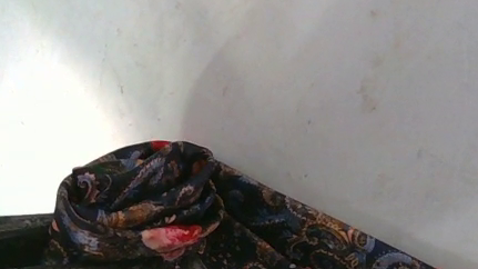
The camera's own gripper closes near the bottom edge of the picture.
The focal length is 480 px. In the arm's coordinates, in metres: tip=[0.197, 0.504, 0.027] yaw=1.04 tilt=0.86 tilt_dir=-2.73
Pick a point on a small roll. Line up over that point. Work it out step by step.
Small roll: at (142, 200)
Spot straight below the gripper: (202, 244)
Offset right in the image: about 0.007 m, after correcting for the viewing angle (in raw pixels, the point is left of the landing spot)
Offset up in the image: about 0.028 m
Image right, in the arm's axes = (cos(yaw), sin(yaw)) = (cos(1.04), sin(1.04)) = (0.506, 0.862)
Image up, in the arm's axes = (-sin(yaw), cos(yaw)) = (-0.862, 0.506)
Move = offset right * image right + offset up * image up = 0.007 * (0.506, 0.862) + 0.028 * (-0.862, 0.506) = (-0.021, 0.020) m
Target = tip + move = (0.197, 0.504) + (-0.021, 0.020) = (0.176, 0.524) m
Distance to move = sqrt((-0.021)^2 + 0.020^2) = 0.029 m
Lined up before moving (within 0.02 m)? 0.029 >= 0.02, so no
